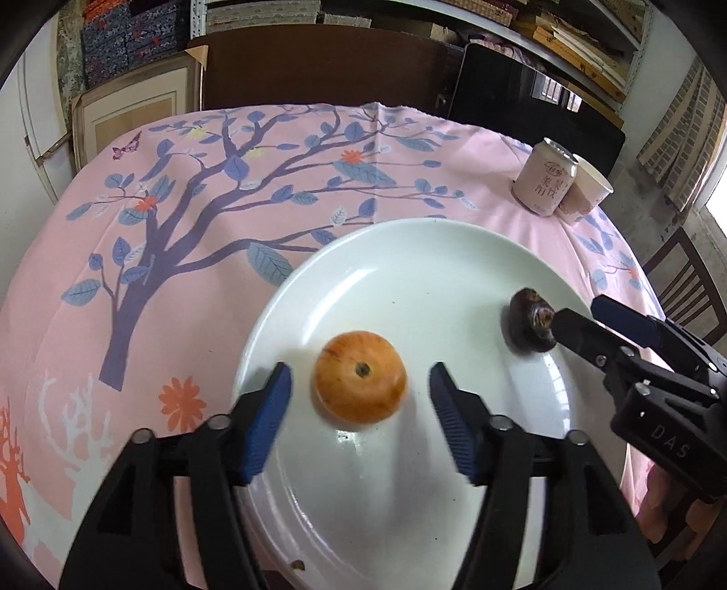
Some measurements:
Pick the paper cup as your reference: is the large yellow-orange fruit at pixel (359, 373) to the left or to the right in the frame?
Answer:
Left
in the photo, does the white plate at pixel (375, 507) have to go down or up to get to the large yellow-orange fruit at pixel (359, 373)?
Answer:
Up
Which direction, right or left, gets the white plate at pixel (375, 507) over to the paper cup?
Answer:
Right
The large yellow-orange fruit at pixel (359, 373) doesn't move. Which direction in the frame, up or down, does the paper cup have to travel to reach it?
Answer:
Down
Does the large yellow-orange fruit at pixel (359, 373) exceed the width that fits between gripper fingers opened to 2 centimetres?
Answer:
Yes
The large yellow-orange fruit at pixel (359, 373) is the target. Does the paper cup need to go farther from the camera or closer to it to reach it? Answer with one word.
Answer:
Closer
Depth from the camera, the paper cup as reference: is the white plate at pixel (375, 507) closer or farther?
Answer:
Closer
